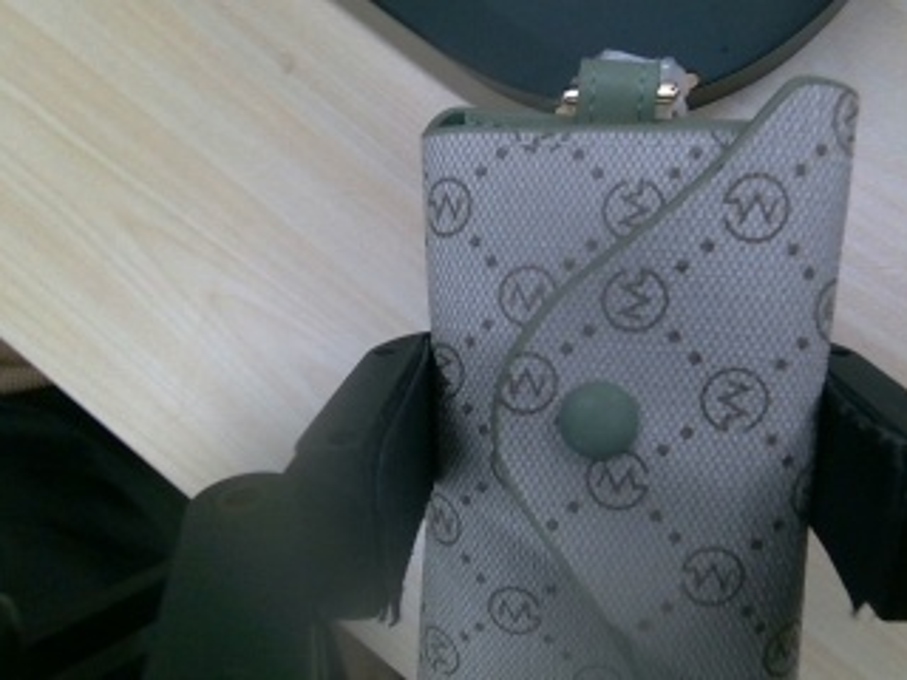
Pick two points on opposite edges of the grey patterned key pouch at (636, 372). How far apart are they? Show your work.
Real size ~ 5.0 cm
Endpoints: (439, 371), (822, 374)
Size in pixels = sqrt((822 - 439)**2 + (374 - 371)**2) = 383 px
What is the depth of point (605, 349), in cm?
7.7
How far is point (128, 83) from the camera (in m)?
0.205
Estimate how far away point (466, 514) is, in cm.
8.5
